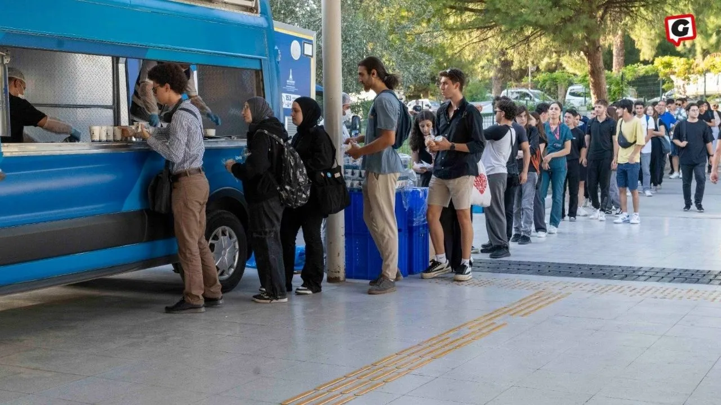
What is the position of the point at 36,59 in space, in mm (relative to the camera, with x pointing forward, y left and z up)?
(7234, 2536, 1117)

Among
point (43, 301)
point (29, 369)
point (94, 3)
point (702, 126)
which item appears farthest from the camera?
point (702, 126)

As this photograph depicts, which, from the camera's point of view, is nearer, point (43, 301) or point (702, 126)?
point (43, 301)

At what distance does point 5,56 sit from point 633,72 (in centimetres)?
3040

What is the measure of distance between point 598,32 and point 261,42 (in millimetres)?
16761

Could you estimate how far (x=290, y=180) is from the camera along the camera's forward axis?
754cm

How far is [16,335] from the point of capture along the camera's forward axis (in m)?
6.65

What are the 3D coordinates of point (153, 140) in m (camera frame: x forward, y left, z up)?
(7.05, 1.58, 0.47)

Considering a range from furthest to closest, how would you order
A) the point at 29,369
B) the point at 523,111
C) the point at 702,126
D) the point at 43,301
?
1. the point at 702,126
2. the point at 523,111
3. the point at 43,301
4. the point at 29,369

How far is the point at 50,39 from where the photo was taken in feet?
20.8

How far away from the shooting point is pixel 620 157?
44.2 feet

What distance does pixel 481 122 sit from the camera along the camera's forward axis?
8.69m

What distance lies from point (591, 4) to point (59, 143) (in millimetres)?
19348

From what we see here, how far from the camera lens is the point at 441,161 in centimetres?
869

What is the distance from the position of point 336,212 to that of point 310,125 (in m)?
0.78

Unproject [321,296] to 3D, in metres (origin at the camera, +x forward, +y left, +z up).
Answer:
(8.08, 0.34, -0.82)

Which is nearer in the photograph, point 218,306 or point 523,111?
point 218,306

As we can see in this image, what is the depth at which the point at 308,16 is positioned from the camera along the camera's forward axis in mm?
23250

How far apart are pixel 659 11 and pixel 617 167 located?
11.1 m

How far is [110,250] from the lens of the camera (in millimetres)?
6914

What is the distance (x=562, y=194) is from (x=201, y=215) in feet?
22.8

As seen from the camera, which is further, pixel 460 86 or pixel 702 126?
pixel 702 126

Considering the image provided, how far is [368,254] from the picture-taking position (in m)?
8.85
